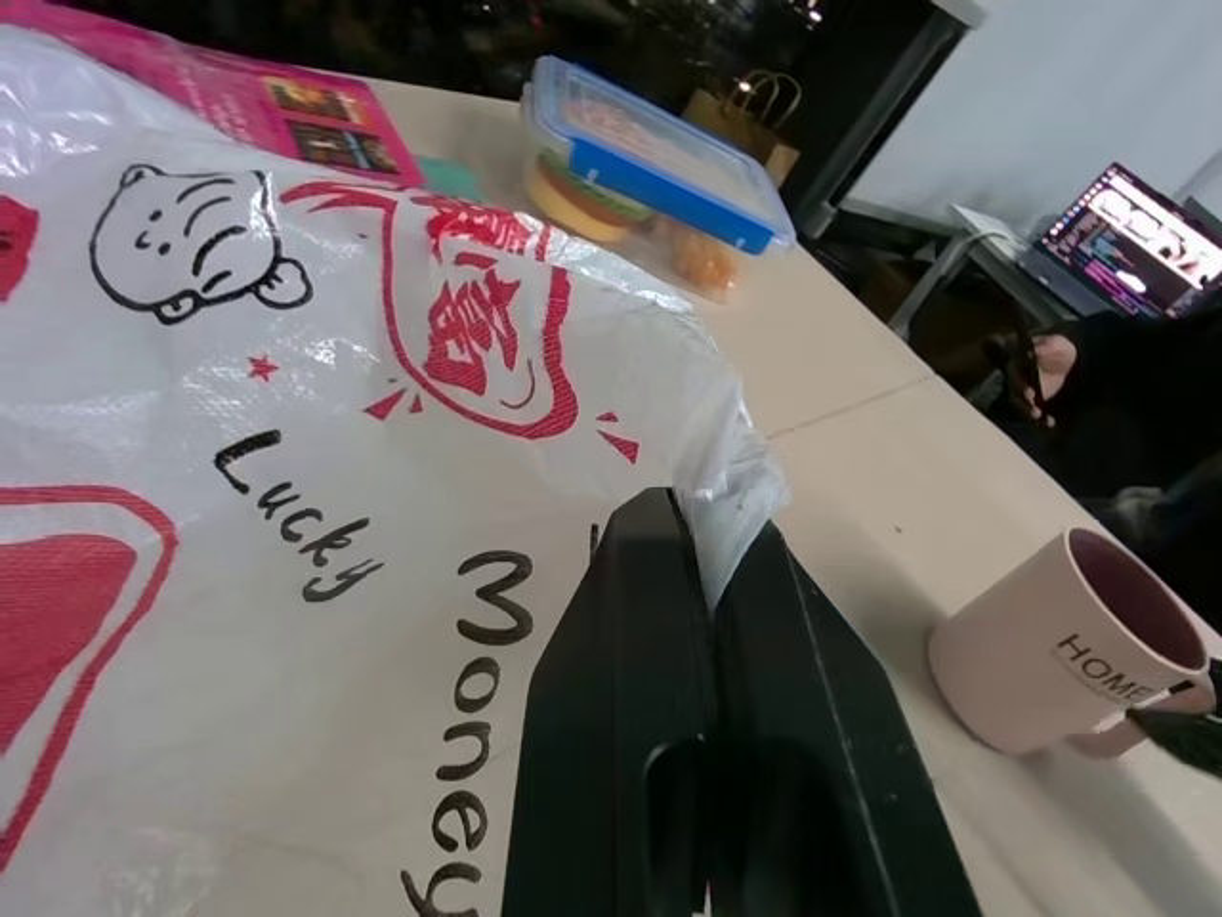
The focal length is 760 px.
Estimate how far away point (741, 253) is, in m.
0.522
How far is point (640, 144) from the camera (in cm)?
50.1
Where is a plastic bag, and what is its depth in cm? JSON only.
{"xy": [325, 421], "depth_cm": 13.1}
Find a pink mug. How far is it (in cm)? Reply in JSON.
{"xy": [1079, 635], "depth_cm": 31.6}
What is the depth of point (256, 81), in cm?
36.7
